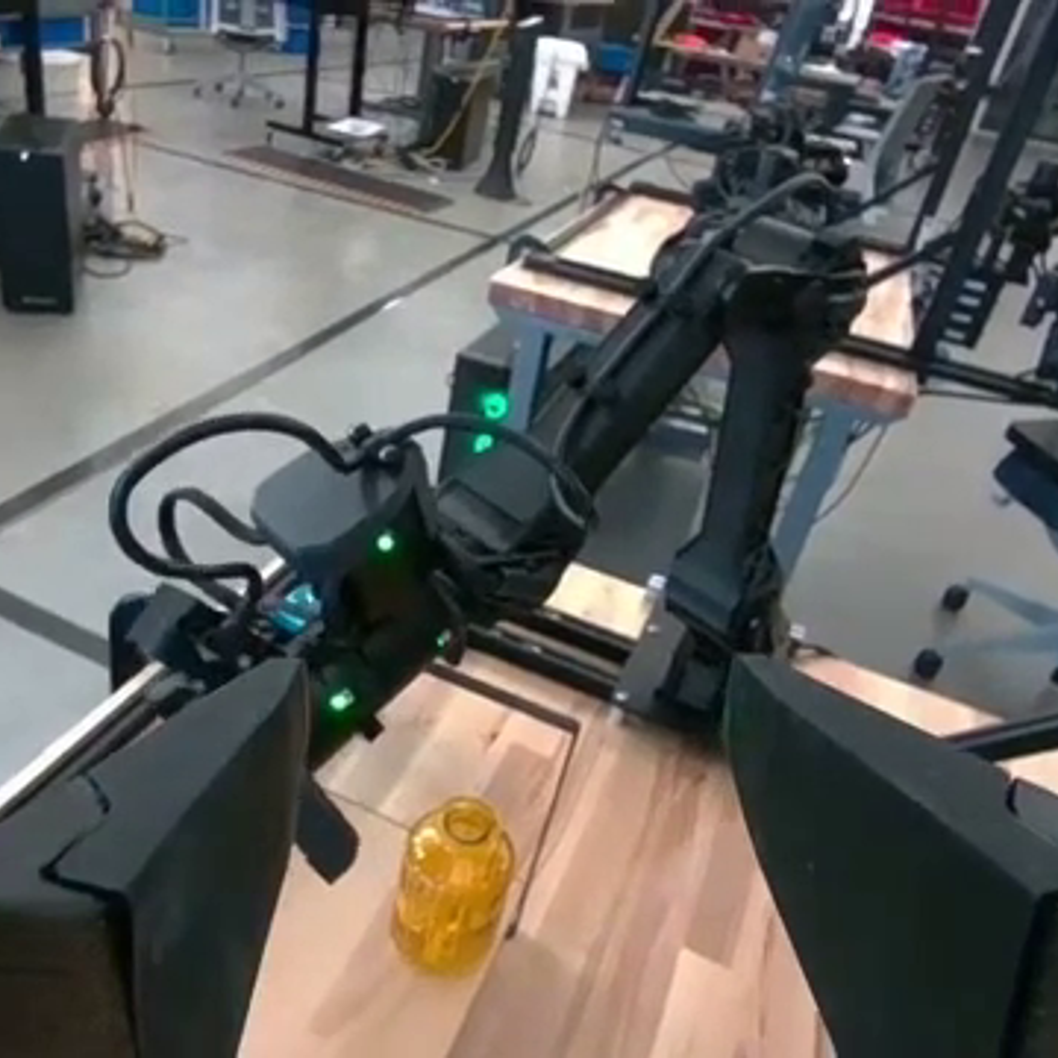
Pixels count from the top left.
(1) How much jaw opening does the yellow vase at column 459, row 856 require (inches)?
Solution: ~2.3 inches
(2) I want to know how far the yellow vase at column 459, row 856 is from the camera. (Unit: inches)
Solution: ~19.8 inches
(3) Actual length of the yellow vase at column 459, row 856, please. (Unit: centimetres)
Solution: ~10.1 centimetres
